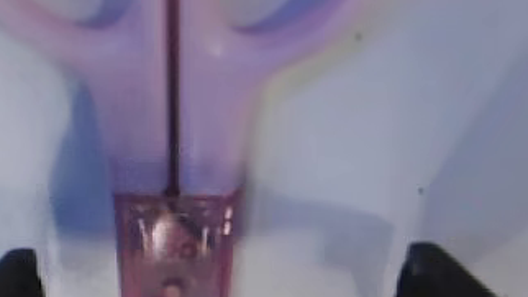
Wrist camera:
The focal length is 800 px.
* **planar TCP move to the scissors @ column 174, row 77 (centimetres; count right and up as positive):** (-0.5, 3.1)
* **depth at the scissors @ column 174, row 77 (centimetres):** 10.9
